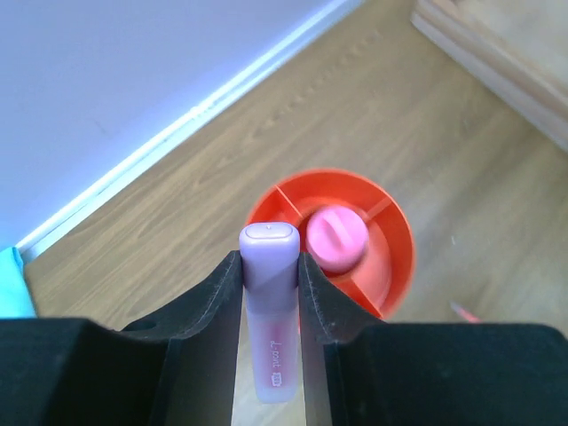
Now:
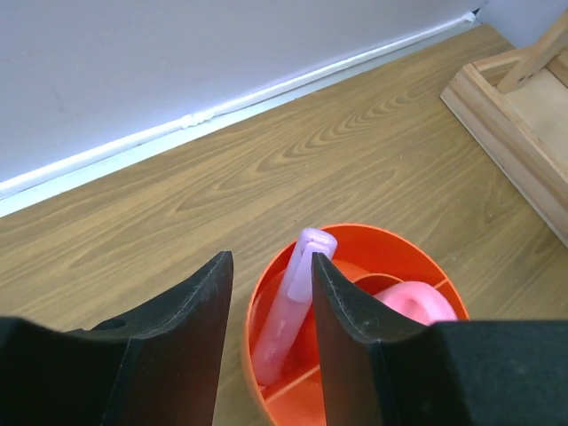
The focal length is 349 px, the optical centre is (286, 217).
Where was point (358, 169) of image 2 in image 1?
[337, 114]
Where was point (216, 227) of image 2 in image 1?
[229, 189]
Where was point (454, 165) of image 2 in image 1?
[428, 86]
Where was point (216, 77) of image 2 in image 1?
[205, 72]
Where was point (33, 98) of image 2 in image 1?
[85, 130]
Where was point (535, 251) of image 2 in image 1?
[513, 147]
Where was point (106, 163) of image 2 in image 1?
[145, 161]
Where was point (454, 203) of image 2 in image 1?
[429, 122]
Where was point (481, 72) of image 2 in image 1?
out of view
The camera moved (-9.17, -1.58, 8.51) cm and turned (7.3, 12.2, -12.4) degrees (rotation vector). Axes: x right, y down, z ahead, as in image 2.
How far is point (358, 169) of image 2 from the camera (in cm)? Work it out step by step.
Match in image 1: (337, 114)
Lens distortion: small
With the camera's turn undone = (337, 114) rotated by (-7.3, -12.2, 12.4) degrees = (278, 167)
Disparity in x = 278 − 358 = -80 px
Pixels from centre = 278 − 286 = -8 px
Depth = (focal length × move right − pixels from centre × move ahead) / disparity = (349 × (-9.17) − (-8) × 8.51) / (-80) = (-3200.33 − (-68.08)) / (-80) = -3132.25 / (-80) = 39.2 cm
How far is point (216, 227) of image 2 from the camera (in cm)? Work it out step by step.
Match in image 1: (229, 189)
Lens distortion: small
With the camera's turn undone = (229, 189) rotated by (-7.3, -12.2, 12.4) degrees = (153, 212)
Disparity in x = 153 − 216 = -63 px
Pixels from centre = 153 − 286 = -133 px
Depth = (focal length × move right − pixels from centre × move ahead) / disparity = (349 × (-9.17) − (-133) × 8.51) / (-63) = (-3200.33 − (-1131.83)) / (-63) = -2068.5 / (-63) = 32.8 cm
